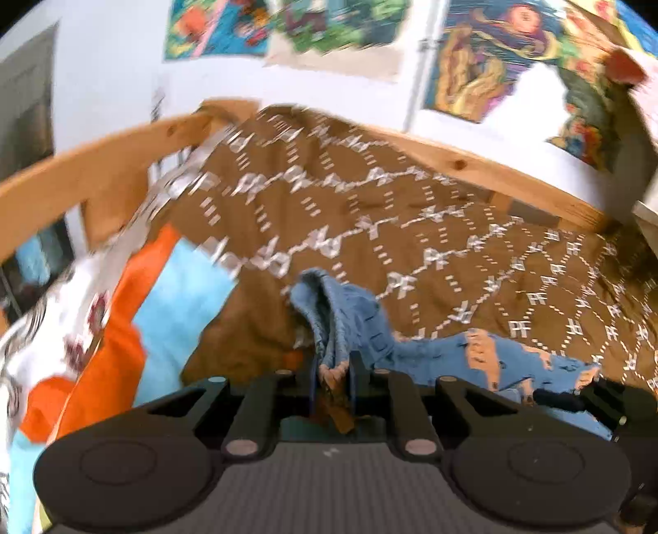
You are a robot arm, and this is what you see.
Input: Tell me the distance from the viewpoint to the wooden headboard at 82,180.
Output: Around 21.8 cm.
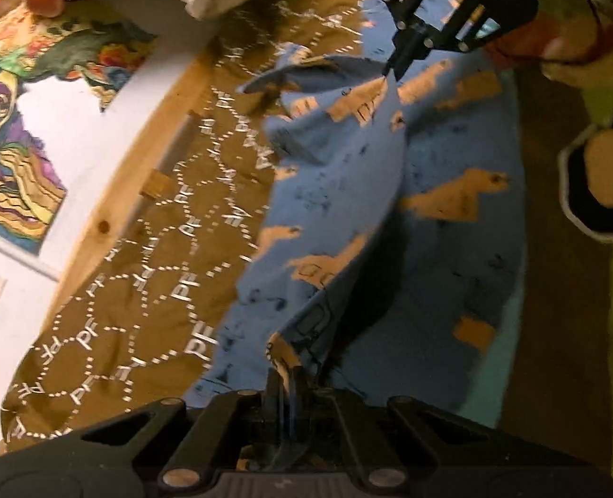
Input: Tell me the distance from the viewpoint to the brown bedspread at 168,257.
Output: Around 42.1 cm.
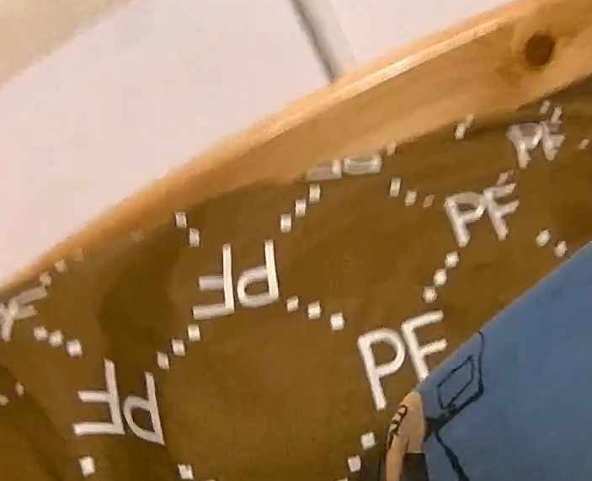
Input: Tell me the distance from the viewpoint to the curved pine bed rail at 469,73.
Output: Around 34.2 cm.
